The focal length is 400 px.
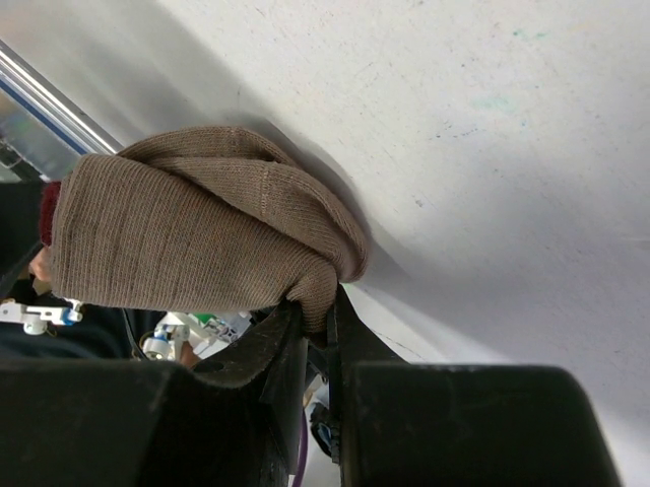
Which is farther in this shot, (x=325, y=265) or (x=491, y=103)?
(x=325, y=265)

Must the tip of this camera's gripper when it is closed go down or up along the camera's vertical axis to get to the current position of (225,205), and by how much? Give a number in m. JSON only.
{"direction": "up", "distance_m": 0.029}

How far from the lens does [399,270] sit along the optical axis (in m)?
0.131

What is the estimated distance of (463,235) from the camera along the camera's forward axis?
0.095m

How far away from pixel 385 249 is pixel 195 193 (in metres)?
0.059

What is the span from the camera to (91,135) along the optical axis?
23.9 centimetres

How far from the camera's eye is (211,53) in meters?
0.101

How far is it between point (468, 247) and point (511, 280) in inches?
0.52

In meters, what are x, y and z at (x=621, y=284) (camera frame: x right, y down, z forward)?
(0.056, 0.008, 0.076)

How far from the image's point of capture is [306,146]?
108 millimetres

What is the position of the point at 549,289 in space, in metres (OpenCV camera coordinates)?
(0.050, 0.011, 0.091)

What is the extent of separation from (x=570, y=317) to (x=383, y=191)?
0.177ft

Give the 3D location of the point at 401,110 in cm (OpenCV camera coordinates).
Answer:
(1.3, -2.5, 7.7)

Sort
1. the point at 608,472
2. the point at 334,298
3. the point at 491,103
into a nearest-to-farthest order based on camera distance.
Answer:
the point at 608,472 → the point at 491,103 → the point at 334,298

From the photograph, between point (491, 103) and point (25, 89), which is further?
point (25, 89)

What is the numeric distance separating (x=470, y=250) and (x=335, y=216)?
36 millimetres

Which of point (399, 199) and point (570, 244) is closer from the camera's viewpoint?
point (570, 244)

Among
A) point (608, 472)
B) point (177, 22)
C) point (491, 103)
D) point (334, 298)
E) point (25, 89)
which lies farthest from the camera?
point (25, 89)

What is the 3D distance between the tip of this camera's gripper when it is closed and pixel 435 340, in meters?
0.052

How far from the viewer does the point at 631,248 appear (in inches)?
2.70

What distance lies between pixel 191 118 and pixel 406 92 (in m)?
0.092

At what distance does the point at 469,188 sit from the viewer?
0.268ft

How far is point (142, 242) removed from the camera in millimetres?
106

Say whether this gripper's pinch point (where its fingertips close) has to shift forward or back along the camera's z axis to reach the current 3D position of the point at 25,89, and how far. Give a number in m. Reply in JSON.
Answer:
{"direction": "forward", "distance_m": 0.106}

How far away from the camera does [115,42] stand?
0.130 m

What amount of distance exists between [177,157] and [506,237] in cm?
8.8

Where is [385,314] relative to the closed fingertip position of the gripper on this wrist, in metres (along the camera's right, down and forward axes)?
(0.028, 0.013, 0.022)
